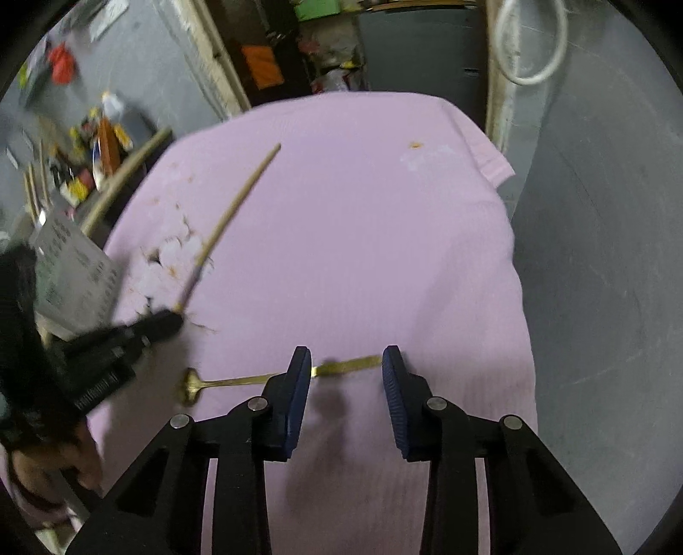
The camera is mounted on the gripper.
[INFO] the point at (x=290, y=452) depth from viewpoint: 0.07 meters
[INFO] the point at (x=389, y=70) vs the point at (x=508, y=111) closest: The point at (x=508, y=111)
[INFO] line length the point at (x=508, y=227) to the point at (x=290, y=452): 0.18 meters
[INFO] deeper of the point at (x=472, y=240) and the point at (x=545, y=230): The point at (x=545, y=230)
[INFO] the point at (x=145, y=177) depth value: 0.59 meters
